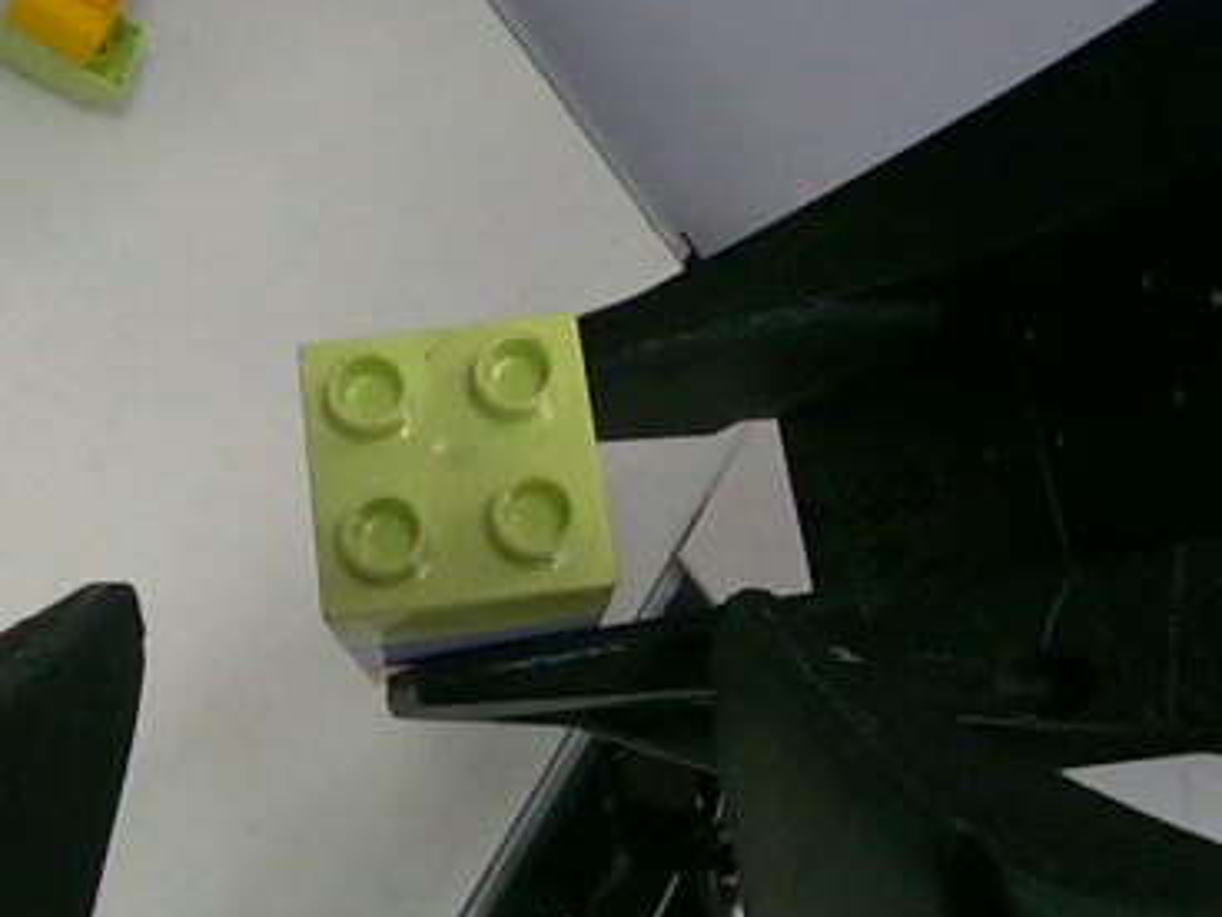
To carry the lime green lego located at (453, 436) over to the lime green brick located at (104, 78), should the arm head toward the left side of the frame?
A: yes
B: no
A
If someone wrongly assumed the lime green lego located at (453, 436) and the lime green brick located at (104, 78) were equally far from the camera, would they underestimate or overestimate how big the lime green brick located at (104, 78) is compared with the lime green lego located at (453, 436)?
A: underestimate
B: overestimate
A
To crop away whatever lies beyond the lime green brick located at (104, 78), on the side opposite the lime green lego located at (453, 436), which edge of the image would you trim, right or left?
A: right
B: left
B
